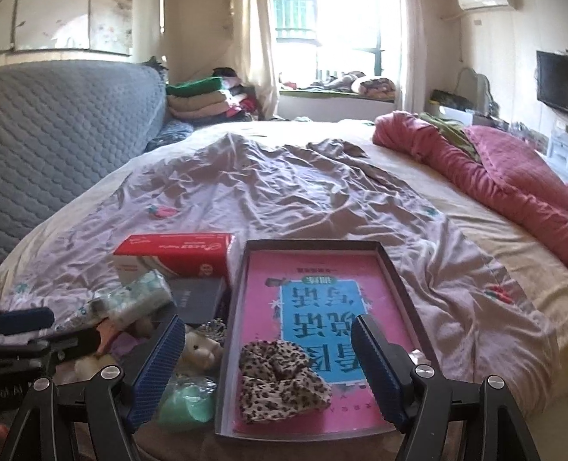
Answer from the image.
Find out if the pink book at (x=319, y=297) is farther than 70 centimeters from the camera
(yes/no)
no
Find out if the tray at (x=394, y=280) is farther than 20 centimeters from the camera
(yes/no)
yes
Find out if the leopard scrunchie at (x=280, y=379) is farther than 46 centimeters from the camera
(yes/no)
no
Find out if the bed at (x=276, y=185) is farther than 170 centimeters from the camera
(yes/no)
no
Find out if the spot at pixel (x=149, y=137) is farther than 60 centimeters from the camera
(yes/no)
yes
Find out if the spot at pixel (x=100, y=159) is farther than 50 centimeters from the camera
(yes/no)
yes
